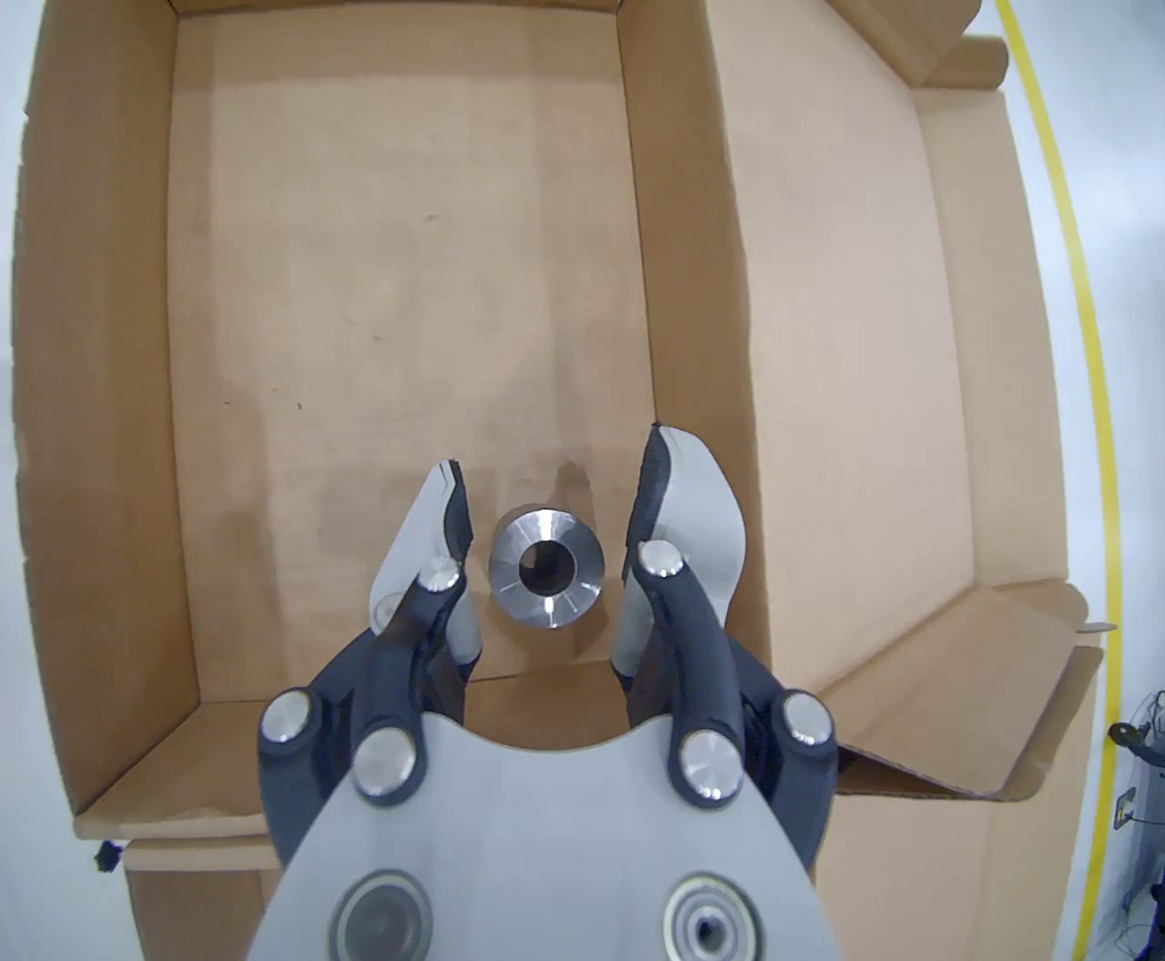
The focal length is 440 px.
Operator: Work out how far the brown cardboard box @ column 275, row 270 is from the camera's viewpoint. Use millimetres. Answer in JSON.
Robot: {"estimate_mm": 174}
